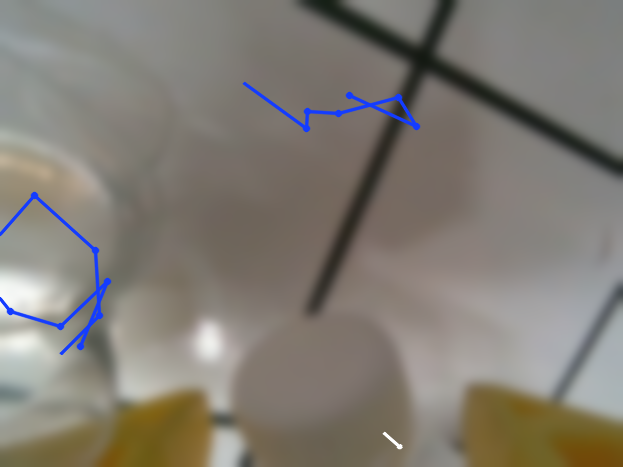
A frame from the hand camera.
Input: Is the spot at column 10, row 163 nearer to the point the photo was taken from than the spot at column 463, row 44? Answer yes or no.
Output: yes
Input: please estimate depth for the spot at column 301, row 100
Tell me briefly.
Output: About 10.0cm from the camera.
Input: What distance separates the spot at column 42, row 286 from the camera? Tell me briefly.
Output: 9.0cm or so.
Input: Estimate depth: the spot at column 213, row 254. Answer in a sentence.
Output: I'd estimate 10.6cm.
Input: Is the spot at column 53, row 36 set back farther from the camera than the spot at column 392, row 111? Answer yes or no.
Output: no
